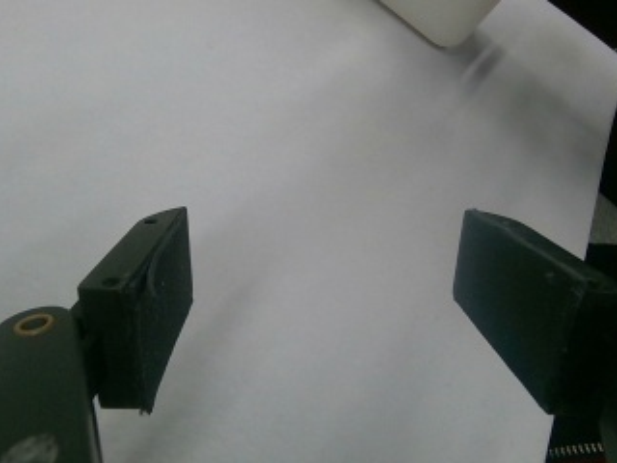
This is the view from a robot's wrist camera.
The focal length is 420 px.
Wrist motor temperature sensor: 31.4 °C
How far are the point at (442, 18) and the spot at pixel (317, 359) from each other? (Unit: inches) Just the number. -> 10.5
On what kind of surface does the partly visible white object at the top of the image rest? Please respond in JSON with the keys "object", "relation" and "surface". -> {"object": "white object", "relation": "on", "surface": "pale, plain surface"}
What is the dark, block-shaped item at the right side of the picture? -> A black gripper jaw
I'm wondering how far the spot at pixel (392, 168) is from the spot at pixel (95, 33). (Unit: inches) Just the number. -> 6.7
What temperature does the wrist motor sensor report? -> The wrist motor sensor reports a temperature of 31.4 °C.
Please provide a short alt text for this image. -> Two open black gripper jaws are positioned above a plain, pale surface.
